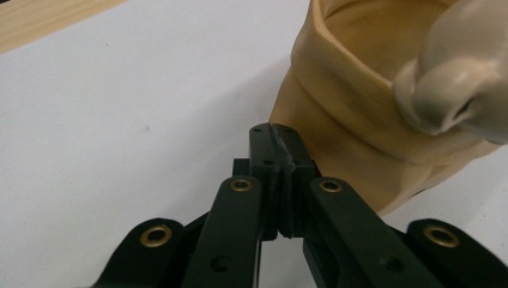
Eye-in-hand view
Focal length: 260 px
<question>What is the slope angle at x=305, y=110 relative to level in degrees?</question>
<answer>Roughly 87°.</answer>
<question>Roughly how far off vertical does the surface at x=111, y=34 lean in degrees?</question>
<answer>Roughly 90°.</answer>
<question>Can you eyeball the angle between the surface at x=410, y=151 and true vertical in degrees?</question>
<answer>Roughly 3°.</answer>
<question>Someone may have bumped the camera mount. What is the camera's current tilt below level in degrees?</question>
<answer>Roughly 62°.</answer>
